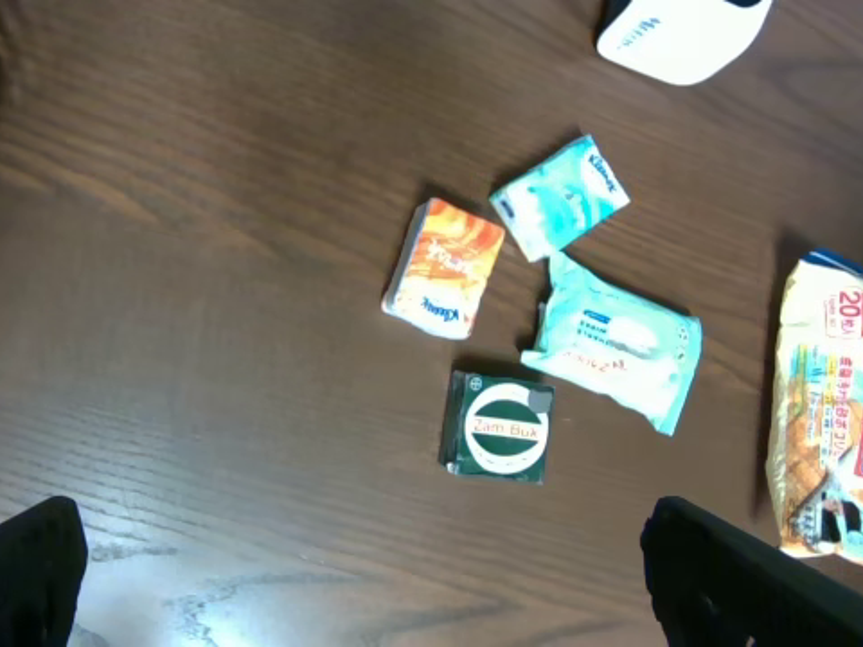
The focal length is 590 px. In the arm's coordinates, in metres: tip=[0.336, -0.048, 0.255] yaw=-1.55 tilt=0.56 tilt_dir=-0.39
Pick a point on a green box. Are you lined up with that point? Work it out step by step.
Green box: at (495, 428)
Going straight down, the gripper lands at: (249, 403)
Error right in the picture ≈ 0.147 m
Error up in the picture ≈ -0.015 m
Picture right, in the arm's axes = (cos(yaw), sin(yaw)) = (cos(-1.55), sin(-1.55)) = (0.021, -1.000)
Picture up, in the arm's axes = (-sin(yaw), cos(yaw)) = (1.000, 0.021)
Move = error right * picture right + error up * picture up = 0.147 * (0.021, -1.000) + (-0.015) * (1.000, 0.021) = (-0.012, -0.147) m
New position = tip + move = (0.336, -0.048) + (-0.012, -0.147) = (0.324, -0.195) m
Distance to move = sqrt((-0.012)^2 + (-0.147)^2) = 0.147 m
Lined up (within 0.02 m)? 0.147 >= 0.02, so no
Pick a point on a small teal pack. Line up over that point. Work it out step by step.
Small teal pack: at (556, 203)
Going straight down, the gripper lands at: (249, 403)
Error right in the picture ≈ 0.186 m
Error up in the picture ≈ 0.125 m
Picture right, in the arm's axes = (cos(yaw), sin(yaw)) = (cos(-1.55), sin(-1.55)) = (0.021, -1.000)
Picture up, in the arm's axes = (-sin(yaw), cos(yaw)) = (1.000, 0.021)
Move = error right * picture right + error up * picture up = 0.186 * (0.021, -1.000) + 0.125 * (1.000, 0.021) = (0.129, -0.183) m
New position = tip + move = (0.336, -0.048) + (0.129, -0.183) = (0.465, -0.231) m
Distance to move = sqrt(0.129^2 + (-0.183)^2) = 0.224 m
Lined up before the move (within 0.02 m)? 0.224 >= 0.02, so no
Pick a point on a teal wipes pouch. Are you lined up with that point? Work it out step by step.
Teal wipes pouch: at (619, 344)
Going straight down, the gripper lands at: (249, 403)
Error right in the picture ≈ 0.228 m
Error up in the picture ≈ 0.037 m
Picture right, in the arm's axes = (cos(yaw), sin(yaw)) = (cos(-1.55), sin(-1.55)) = (0.021, -1.000)
Picture up, in the arm's axes = (-sin(yaw), cos(yaw)) = (1.000, 0.021)
Move = error right * picture right + error up * picture up = 0.228 * (0.021, -1.000) + 0.037 * (1.000, 0.021) = (0.042, -0.227) m
New position = tip + move = (0.336, -0.048) + (0.042, -0.227) = (0.378, -0.275) m
Distance to move = sqrt(0.042^2 + (-0.227)^2) = 0.231 m
Lined up (within 0.02 m)? 0.231 >= 0.02, so no
